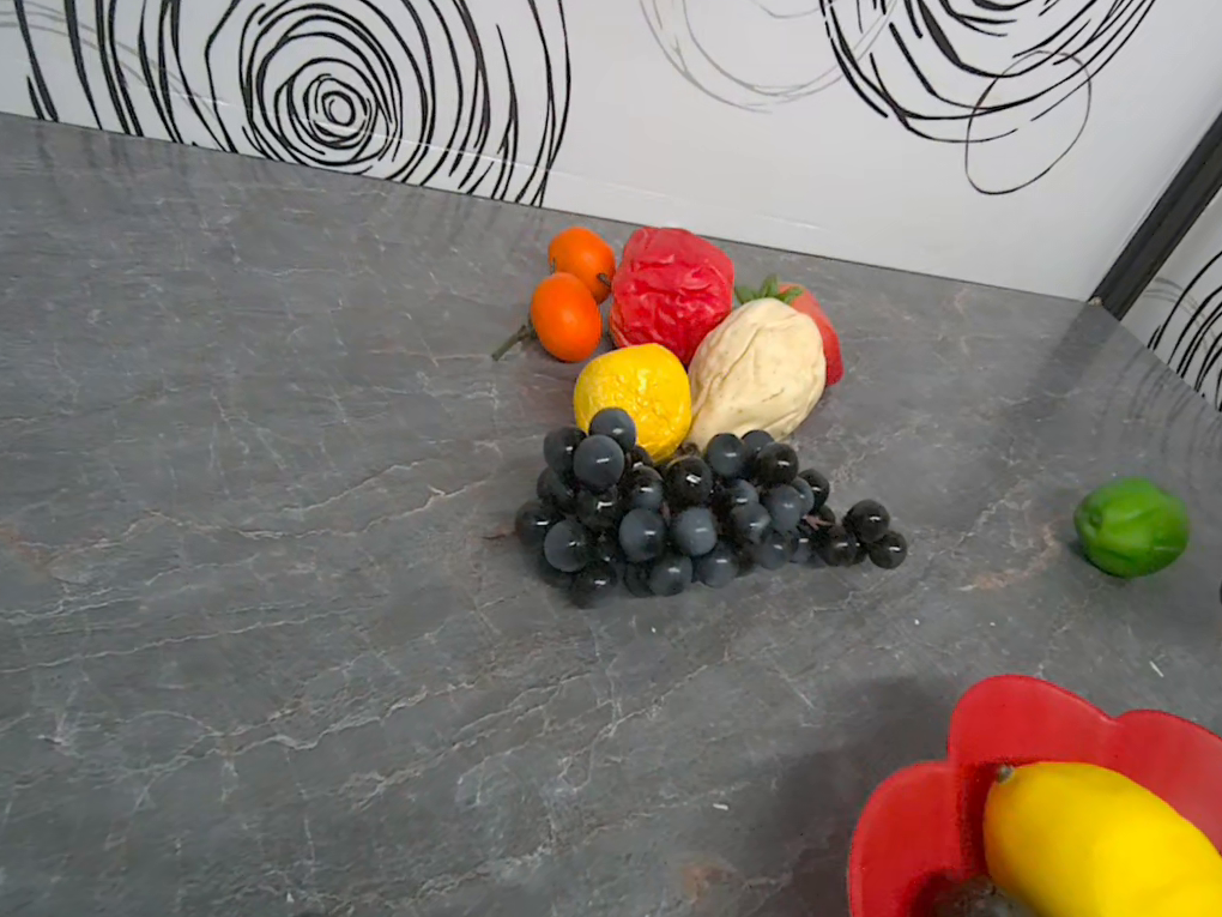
- Towing the green lime near (1131, 523) and the yellow lemon near (1092, 848) away from the lens together, is the green lime near (1131, 523) the trailing one?
- No.
- Which half of the picture (right or left) would you mask so that the green lime near (1131, 523) disappears?
- Right.
- Would an on-camera flash light the green lime near (1131, 523) more strongly than the yellow lemon near (1092, 848)?
- No.
- Where would you grab the green lime near (1131, 523), its right or left side, to pull it out toward the nearest side edge of the image?
- Right.
